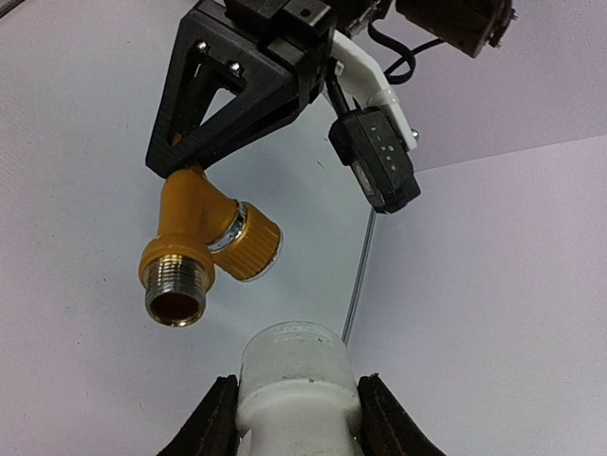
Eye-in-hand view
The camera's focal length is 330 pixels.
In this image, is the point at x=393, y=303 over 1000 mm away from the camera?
No.
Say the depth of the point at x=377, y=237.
Close to 733 mm.
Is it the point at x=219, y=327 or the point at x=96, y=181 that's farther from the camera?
It's the point at x=219, y=327.
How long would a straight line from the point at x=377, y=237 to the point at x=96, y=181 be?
approx 594 mm
